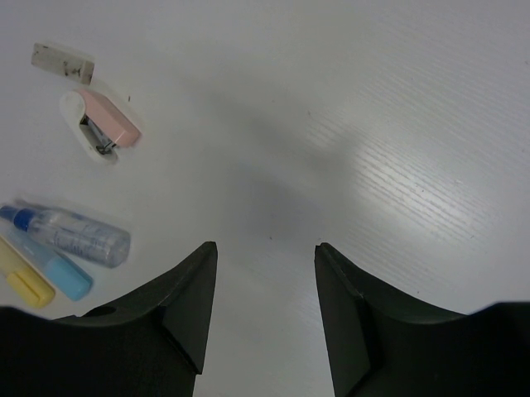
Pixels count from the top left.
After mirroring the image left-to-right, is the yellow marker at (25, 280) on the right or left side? right
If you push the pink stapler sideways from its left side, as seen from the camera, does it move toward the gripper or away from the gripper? toward the gripper
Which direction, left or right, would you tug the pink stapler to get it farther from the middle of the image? left
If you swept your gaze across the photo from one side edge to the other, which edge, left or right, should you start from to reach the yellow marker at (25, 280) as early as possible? left
